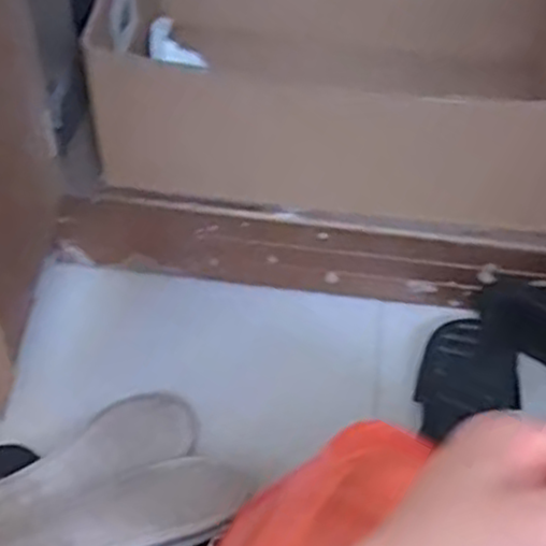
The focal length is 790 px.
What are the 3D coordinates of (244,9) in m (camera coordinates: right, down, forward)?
(-0.037, -0.339, 1.024)

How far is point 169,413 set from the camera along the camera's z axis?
32.04 inches

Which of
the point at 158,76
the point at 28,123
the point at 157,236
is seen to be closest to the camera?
the point at 28,123

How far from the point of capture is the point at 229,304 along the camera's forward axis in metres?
0.965

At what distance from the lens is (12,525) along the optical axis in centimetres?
71.3

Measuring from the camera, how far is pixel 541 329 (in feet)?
2.846

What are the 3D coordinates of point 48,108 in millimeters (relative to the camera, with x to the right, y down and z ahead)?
(-224, -165, 799)

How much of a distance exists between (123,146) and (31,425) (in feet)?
1.023

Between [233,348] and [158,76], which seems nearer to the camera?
[158,76]

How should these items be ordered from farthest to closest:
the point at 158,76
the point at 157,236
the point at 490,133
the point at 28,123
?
the point at 157,236
the point at 490,133
the point at 158,76
the point at 28,123

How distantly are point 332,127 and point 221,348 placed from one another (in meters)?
0.287

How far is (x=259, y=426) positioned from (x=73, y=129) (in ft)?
1.289

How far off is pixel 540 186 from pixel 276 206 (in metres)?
0.308

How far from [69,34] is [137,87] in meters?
0.097

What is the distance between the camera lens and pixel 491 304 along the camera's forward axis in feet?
2.991

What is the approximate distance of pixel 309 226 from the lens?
88.3 centimetres

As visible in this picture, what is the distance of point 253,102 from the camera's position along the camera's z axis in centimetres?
86.6

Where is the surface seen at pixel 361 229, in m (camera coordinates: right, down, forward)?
(0.099, -0.049, 0.882)

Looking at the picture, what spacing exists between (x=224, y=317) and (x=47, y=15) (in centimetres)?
38.7

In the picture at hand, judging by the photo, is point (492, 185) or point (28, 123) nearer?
point (28, 123)

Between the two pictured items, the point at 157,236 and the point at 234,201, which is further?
the point at 157,236

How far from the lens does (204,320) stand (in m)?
0.949

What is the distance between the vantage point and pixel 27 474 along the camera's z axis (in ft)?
2.451
